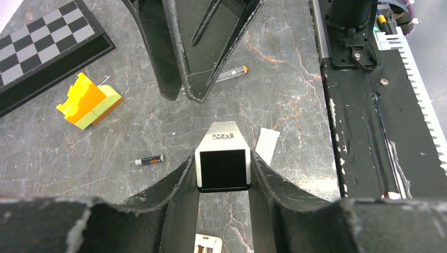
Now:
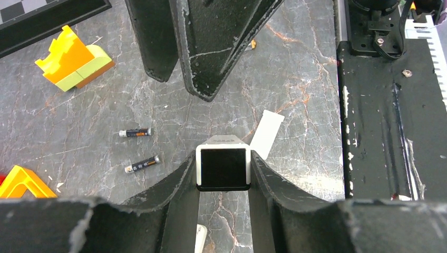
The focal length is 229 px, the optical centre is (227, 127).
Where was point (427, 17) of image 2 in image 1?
[397, 28]
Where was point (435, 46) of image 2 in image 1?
[406, 54]
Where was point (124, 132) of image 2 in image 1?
[139, 161]
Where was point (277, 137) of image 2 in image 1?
[275, 151]
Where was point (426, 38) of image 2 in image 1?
[397, 48]
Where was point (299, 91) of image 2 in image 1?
[290, 108]
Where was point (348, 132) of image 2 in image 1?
[337, 140]
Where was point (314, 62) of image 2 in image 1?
[302, 79]
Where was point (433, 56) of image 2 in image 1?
[406, 63]
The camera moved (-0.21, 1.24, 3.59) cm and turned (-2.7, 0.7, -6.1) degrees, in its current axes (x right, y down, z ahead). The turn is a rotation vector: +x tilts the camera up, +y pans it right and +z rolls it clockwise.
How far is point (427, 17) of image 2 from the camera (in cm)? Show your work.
In image 1: (397, 28)
Lens distortion: small
Without the rotation = (397, 28) rotated by (2.7, -0.7, 6.1) degrees = (406, 35)
Parallax in x = 406 - 427 = -21 px
Pixels from centre = 406 - 227 = 179 px
Depth = (focal length * move right - pixels from centre * move ahead) / parallax = (229 * (-0.21) - 179 * 3.59) / (-21) = (-48.09 - 642.61) / (-21) = -690.7 / (-21) = 32.9 cm
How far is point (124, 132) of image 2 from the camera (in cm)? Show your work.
In image 1: (139, 161)
Lens distortion: small
Without the rotation = (139, 161) rotated by (2.7, -0.7, 6.1) degrees = (134, 141)
Parallax in x = 134 - 124 = 10 px
Pixels from centre = 134 - 227 = -93 px
Depth = (focal length * move right - pixels from centre * move ahead) / parallax = (229 * (-0.21) - (-93) * 3.59) / 10 = (-48.09 - (-333.87)) / 10 = 285.78 / 10 = 28.6 cm
